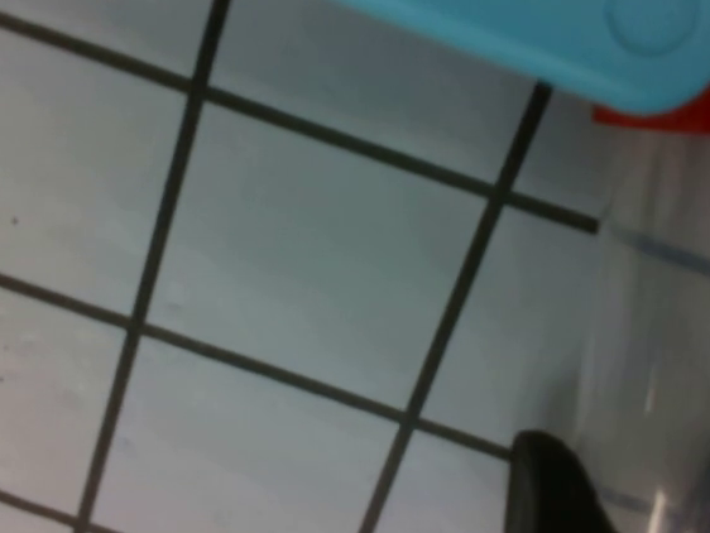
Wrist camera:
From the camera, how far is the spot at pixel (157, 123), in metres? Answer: around 0.141 metres
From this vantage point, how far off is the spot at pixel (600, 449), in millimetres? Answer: around 149 millimetres
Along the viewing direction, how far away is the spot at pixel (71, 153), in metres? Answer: around 0.143 metres
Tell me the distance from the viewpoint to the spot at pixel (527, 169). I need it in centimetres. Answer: around 13.8 centimetres
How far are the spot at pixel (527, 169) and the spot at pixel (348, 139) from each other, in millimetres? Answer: around 33 millimetres
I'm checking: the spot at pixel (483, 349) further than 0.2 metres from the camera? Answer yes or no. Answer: no
